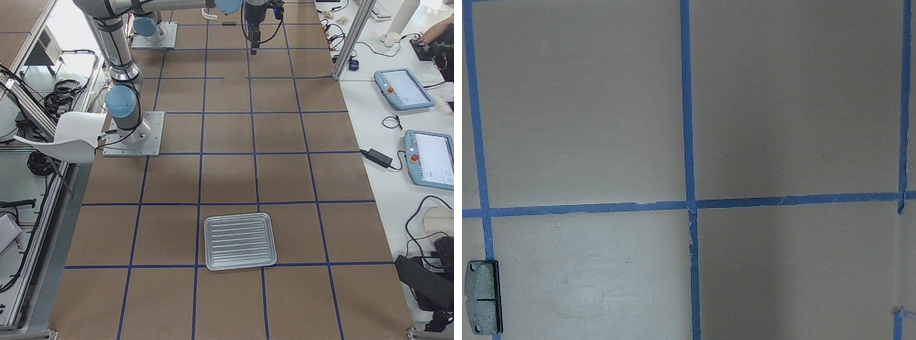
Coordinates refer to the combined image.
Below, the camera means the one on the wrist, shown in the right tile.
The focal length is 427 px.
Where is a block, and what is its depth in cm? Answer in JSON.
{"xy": [485, 295], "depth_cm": 50.3}
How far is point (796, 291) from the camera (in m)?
0.511
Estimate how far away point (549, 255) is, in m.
0.502
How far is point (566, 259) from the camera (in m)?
0.502
